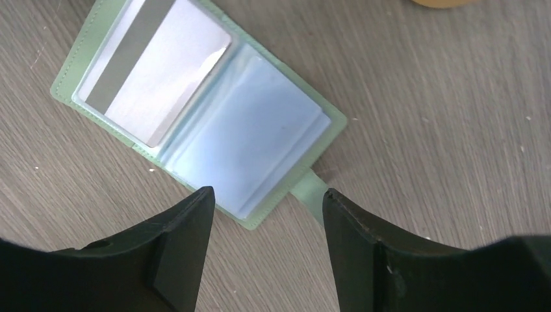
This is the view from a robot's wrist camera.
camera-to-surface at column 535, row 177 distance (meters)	0.20
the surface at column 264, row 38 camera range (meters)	0.17
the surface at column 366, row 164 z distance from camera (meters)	0.20
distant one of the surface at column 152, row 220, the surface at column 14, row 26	surface at column 14, row 26
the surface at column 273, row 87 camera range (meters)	0.17
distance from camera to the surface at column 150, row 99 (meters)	0.17
